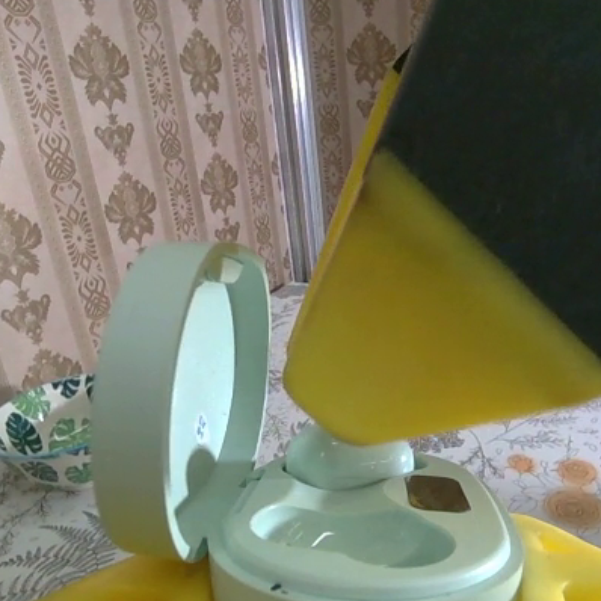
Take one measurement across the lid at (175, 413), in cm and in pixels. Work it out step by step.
Real span ≈ 3.5 cm
Edges: (157, 556), (198, 244)
Apparent span = √((198 − 157)² + (556 − 244)²) = 315 px
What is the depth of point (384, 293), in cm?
6.1
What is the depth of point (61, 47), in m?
0.518
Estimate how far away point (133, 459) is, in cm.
5.6
